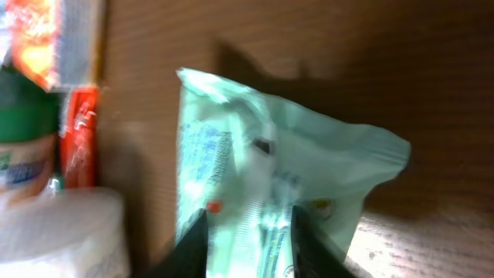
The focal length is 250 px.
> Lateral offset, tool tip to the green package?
Right: 0.010 metres.
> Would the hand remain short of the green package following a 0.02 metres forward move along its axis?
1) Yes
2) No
2) No
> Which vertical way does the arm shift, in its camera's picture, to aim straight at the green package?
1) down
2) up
2) up
